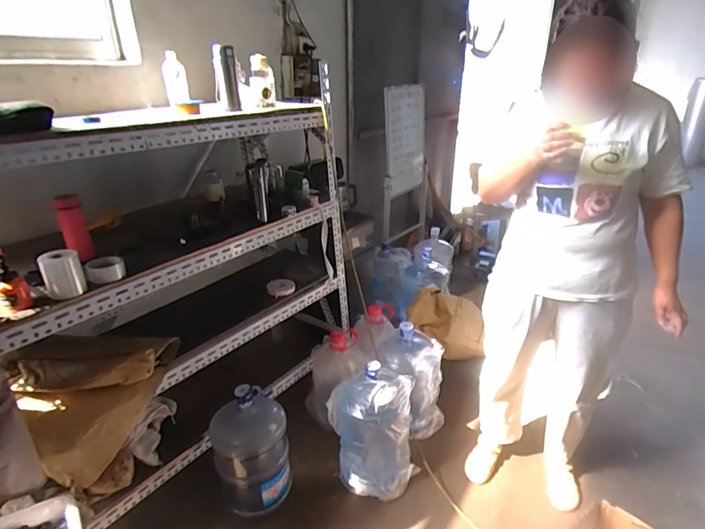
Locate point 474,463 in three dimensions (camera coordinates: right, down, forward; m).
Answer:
(0.477, 0.782, 1.689)

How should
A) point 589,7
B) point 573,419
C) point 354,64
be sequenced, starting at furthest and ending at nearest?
point 354,64 > point 573,419 > point 589,7

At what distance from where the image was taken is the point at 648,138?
3.581 feet

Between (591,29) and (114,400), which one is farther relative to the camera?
(114,400)

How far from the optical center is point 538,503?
5.138 ft

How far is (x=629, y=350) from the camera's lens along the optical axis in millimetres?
2403

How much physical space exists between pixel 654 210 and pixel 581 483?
3.453 feet

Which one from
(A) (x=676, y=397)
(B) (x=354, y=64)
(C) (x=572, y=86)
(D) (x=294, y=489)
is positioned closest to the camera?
(C) (x=572, y=86)

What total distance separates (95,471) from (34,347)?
16.21 inches

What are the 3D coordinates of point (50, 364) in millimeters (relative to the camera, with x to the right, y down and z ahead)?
(-837, 276, 1194)

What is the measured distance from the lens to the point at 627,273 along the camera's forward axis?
1199mm

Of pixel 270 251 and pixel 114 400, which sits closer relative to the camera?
pixel 114 400

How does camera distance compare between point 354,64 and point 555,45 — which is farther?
point 354,64

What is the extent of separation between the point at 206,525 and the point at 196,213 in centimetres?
105.1

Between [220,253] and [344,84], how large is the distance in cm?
157.1

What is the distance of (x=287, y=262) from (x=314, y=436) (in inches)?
30.79

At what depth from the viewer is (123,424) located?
116.2 centimetres

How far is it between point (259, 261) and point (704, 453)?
207.7cm

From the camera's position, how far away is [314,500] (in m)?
1.561

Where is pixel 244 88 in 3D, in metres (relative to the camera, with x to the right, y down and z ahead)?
(-0.362, -0.590, 1.446)

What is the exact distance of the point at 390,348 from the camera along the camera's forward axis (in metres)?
1.789

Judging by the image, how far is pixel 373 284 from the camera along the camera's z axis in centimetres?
254.9

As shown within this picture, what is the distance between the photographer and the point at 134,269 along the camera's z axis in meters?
1.226
